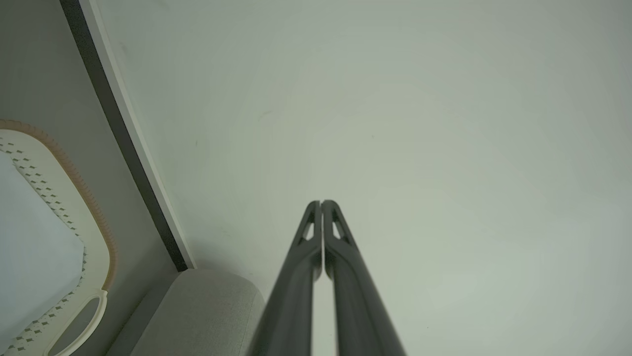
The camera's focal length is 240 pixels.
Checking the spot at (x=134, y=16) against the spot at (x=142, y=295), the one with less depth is the spot at (x=134, y=16).
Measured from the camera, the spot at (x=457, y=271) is 79.9 cm away.
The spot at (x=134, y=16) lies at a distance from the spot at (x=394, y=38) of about 50.6 cm.
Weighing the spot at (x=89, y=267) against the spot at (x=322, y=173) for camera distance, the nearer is the spot at (x=89, y=267).
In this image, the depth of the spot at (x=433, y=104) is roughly 51.9 cm.
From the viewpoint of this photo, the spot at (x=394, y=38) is 45.6 cm away.
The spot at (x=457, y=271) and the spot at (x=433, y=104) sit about 58.4 cm from each other.
